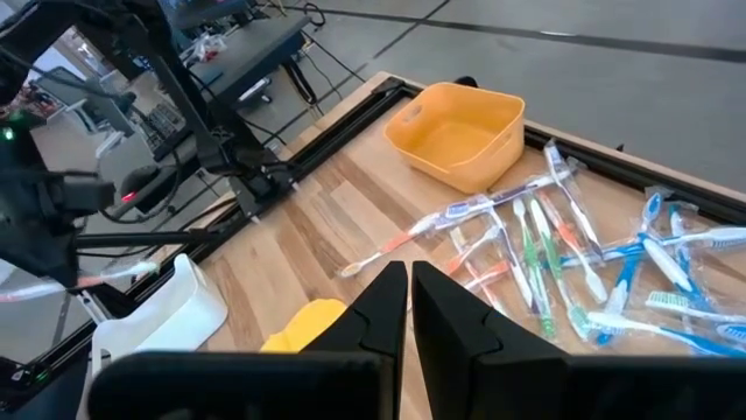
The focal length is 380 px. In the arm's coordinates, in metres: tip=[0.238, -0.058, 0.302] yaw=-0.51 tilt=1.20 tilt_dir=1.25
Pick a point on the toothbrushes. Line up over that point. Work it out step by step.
Toothbrushes: pixel (555, 253)
Going straight down, the gripper lands: below the image
Error right in the image ~ 0.072 m
Error up in the image ~ 0.209 m
Image right, in the arm's axes = (cos(yaw), sin(yaw)) = (cos(-0.51), sin(-0.51)) = (0.873, -0.488)
Image up, in the arm's axes = (-sin(yaw), cos(yaw)) = (0.488, 0.873)
Move = error right * image right + error up * image up = 0.072 * (0.873, -0.488) + 0.209 * (0.488, 0.873) = (0.165, 0.147) m
Target = tip + move = (0.238, -0.058) + (0.165, 0.147) = (0.403, 0.089) m
Distance to move = sqrt(0.165**2 + 0.147**2) = 0.221 m
Already lined up (within 0.02 m)? 0.221 >= 0.02, so no
